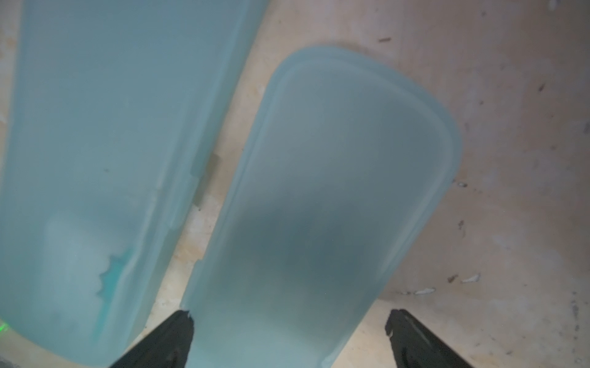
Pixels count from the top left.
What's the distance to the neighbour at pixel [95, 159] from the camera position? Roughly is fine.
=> Measured from the camera, the neighbour at pixel [95, 159] is 10 cm away.
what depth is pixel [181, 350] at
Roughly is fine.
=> The depth of pixel [181, 350] is 8 cm.
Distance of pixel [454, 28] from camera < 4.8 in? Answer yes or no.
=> Yes.
